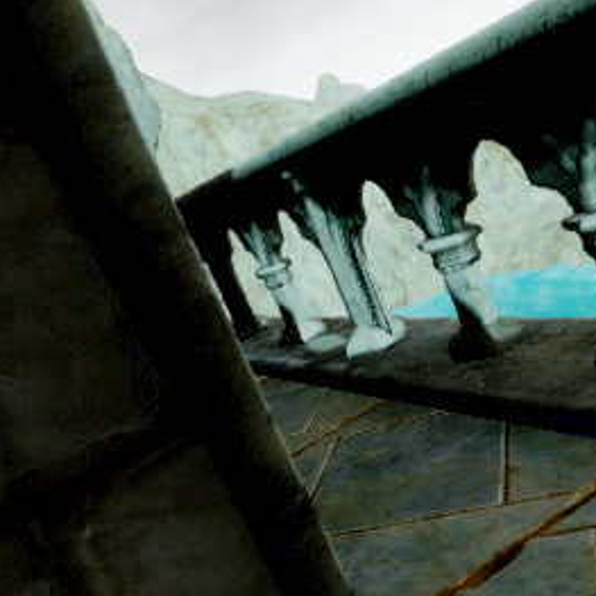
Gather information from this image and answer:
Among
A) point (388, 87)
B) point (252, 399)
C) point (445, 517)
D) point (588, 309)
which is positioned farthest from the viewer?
point (588, 309)

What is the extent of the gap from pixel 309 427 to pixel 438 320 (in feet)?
3.38

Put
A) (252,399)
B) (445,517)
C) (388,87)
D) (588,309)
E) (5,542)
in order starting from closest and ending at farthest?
1. (5,542)
2. (252,399)
3. (445,517)
4. (388,87)
5. (588,309)

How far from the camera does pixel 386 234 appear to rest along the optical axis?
100 feet

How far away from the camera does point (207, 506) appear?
3.28 ft

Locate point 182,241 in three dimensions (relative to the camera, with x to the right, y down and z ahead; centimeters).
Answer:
(-16, -7, 97)

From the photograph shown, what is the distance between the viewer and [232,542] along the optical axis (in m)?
1.01

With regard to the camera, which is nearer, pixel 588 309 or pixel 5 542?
pixel 5 542

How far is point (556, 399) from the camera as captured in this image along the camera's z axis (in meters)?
2.74

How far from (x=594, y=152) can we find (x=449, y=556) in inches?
55.0

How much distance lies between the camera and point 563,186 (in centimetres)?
276

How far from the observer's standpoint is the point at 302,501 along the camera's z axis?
3.42 ft

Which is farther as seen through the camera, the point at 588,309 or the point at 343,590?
the point at 588,309

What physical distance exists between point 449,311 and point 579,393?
86.0 feet

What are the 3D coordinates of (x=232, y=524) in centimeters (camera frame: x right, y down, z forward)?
(-10, 33, 101)

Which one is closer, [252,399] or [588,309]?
[252,399]

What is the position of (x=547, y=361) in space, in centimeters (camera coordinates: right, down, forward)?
(100, 28, 310)

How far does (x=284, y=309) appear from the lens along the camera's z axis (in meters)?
5.21

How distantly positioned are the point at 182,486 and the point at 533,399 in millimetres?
2114

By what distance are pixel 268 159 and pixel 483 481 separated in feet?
7.44

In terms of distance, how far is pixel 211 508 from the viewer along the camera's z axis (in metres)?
1.00

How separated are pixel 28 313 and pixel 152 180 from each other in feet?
0.79

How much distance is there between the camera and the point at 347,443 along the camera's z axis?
342 centimetres
